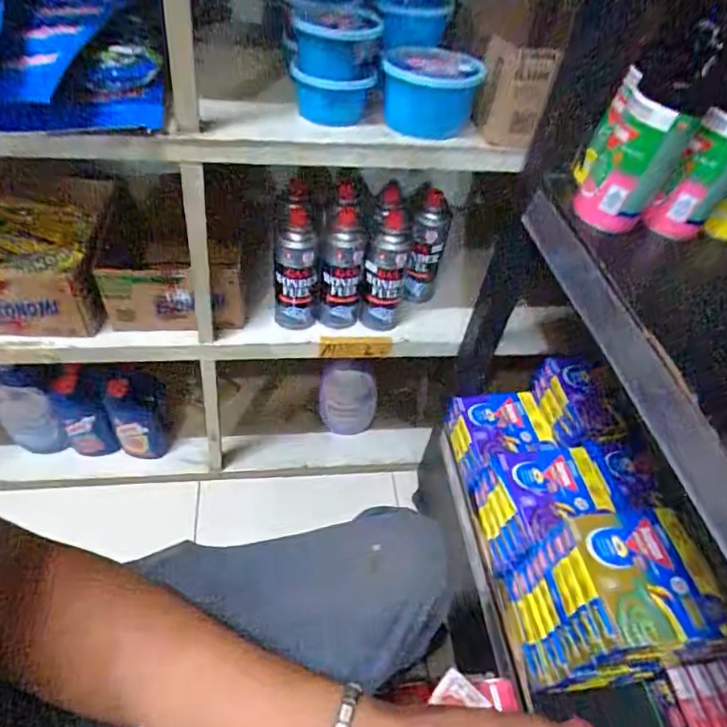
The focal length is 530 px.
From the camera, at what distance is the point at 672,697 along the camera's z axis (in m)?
0.637

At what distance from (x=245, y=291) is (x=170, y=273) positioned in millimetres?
112

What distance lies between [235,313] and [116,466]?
461 millimetres

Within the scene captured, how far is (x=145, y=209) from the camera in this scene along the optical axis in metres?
0.697

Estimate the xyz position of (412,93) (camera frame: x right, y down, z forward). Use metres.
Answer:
(0.059, -0.330, 0.652)

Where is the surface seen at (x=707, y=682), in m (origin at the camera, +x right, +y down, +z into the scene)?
(0.404, 0.375, 0.633)

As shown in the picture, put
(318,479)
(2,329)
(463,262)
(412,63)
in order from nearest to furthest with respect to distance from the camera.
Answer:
1. (412,63)
2. (2,329)
3. (463,262)
4. (318,479)

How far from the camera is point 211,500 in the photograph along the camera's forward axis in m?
1.100

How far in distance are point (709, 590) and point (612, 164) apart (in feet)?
1.432

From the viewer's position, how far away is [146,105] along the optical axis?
0.567 metres

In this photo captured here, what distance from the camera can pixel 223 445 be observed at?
1114mm

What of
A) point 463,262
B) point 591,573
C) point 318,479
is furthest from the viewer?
point 318,479

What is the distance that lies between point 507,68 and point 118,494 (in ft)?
3.261

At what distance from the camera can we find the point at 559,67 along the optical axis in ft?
1.816

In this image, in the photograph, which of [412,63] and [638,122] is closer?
[638,122]

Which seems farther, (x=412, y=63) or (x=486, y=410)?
(x=486, y=410)

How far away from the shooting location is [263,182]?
0.640 m

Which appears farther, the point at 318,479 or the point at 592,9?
the point at 318,479

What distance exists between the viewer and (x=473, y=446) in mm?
834

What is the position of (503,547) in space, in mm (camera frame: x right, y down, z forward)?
(194, 256, 746)

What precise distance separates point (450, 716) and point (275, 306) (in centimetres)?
61.1

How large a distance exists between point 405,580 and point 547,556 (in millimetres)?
244

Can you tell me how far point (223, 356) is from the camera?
0.815 metres
